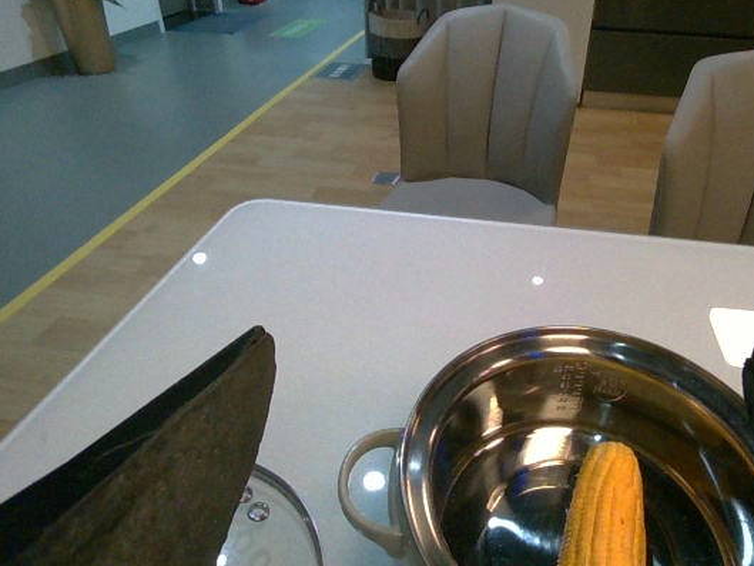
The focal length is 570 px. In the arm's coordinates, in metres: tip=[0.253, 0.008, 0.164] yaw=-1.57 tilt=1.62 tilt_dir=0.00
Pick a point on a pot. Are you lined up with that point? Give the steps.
Pot: at (471, 408)
Going straight down, the gripper lands: below the image
Offset right in the image ~ 0.011 m
Offset up in the image ~ 0.215 m
Image right, in the arm's axes = (cos(yaw), sin(yaw)) = (cos(-1.57), sin(-1.57)) = (0.001, -1.000)
Image up, in the arm's axes = (-sin(yaw), cos(yaw)) = (1.000, 0.001)
Move = offset right * image right + offset up * image up = 0.011 * (0.001, -1.000) + 0.215 * (1.000, 0.001) = (0.215, -0.011) m
New position = tip + move = (0.253, 0.008) + (0.215, -0.011) = (0.468, -0.003) m
Length of the move = sqrt(0.215**2 + (-0.011)**2) = 0.215 m
Lined up (within 0.02 m)? 0.215 >= 0.02, so no
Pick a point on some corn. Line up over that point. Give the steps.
Corn: at (605, 503)
Going straight down, the gripper lands: below the image
Offset right in the image ~ 0.077 m
Offset up in the image ~ 0.119 m
Image right, in the arm's axes = (cos(yaw), sin(yaw)) = (cos(-1.57), sin(-1.57)) = (0.001, -1.000)
Image up, in the arm's axes = (-sin(yaw), cos(yaw)) = (1.000, 0.001)
Move = offset right * image right + offset up * image up = 0.077 * (0.001, -1.000) + 0.119 * (1.000, 0.001) = (0.119, -0.077) m
New position = tip + move = (0.253, 0.008) + (0.119, -0.077) = (0.372, -0.069) m
Length of the move = sqrt(0.119**2 + (-0.077)**2) = 0.142 m
Already lined up (within 0.02 m)? 0.142 >= 0.02, so no
